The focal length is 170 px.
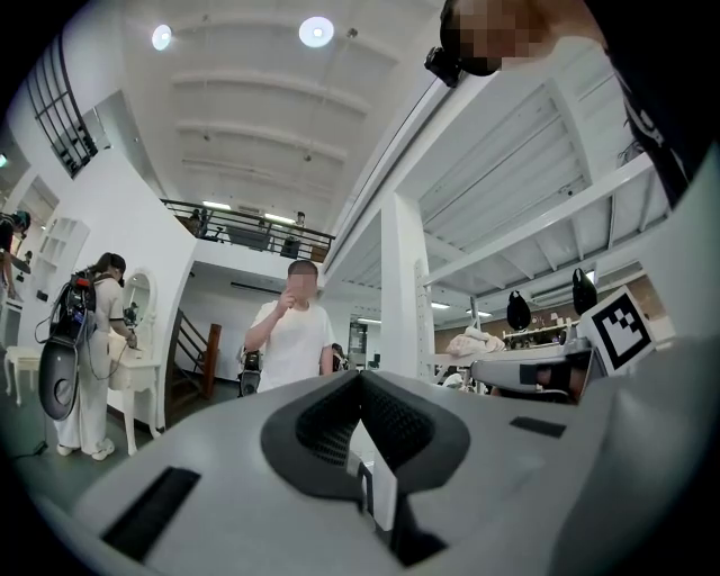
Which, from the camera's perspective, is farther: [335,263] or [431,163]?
[335,263]

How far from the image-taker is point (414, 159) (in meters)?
1.07

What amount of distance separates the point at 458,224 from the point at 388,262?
5.140 feet

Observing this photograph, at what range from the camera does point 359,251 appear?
2.23 metres

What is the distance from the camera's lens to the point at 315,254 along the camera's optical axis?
154.51 inches

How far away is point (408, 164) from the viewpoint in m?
1.14

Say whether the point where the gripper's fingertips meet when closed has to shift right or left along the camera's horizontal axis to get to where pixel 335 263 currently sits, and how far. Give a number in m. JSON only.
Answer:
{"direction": "left", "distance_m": 0.423}

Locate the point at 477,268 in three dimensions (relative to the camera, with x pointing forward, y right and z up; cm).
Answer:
(73.0, 56.8, 9.0)

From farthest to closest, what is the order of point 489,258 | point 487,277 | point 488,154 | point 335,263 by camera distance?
1. point 335,263
2. point 488,154
3. point 487,277
4. point 489,258

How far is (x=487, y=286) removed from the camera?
3.403 ft

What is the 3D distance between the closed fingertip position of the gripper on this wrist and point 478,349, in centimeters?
69.1

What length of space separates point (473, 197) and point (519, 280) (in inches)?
46.88

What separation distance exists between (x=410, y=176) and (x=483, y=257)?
0.90 meters

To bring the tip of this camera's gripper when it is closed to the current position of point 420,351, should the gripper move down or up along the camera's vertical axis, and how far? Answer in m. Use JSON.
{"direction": "down", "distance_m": 0.305}

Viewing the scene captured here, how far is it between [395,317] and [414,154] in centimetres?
122.2

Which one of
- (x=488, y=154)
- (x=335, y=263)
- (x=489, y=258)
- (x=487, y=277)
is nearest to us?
(x=489, y=258)

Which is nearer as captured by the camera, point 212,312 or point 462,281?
point 462,281

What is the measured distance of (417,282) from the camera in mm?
1002

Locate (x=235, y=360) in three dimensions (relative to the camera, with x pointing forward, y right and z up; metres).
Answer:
(3.310, -2.959, -1.750)

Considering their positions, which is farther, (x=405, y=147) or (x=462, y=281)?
(x=405, y=147)

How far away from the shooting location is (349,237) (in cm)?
228.8

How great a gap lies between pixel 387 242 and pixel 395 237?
0.10 metres

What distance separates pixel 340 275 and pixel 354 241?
3.421 ft

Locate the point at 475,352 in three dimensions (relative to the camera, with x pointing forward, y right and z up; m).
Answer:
(0.581, 0.459, -0.264)

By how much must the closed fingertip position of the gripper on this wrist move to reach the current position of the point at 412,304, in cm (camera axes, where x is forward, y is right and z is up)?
(86.7, 29.7, -5.0)

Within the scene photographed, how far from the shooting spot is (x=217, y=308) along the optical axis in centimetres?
333.0

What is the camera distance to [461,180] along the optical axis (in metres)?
1.42
